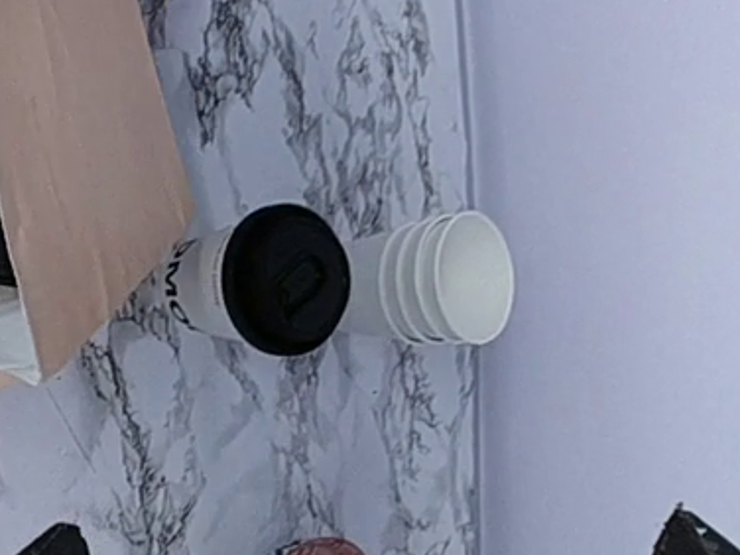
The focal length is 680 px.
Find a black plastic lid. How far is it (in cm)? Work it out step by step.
Location: (286, 264)
Edges: (286, 205), (286, 355)
Size in the image = 355 - 205 = 150 px
True size: about 8.6 cm
Distance = focal length * true size / size in the image = 680 * 8.6 / 150 = 39.0 cm
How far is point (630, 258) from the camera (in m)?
0.612
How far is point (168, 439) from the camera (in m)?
0.441
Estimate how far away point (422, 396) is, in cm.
63.2
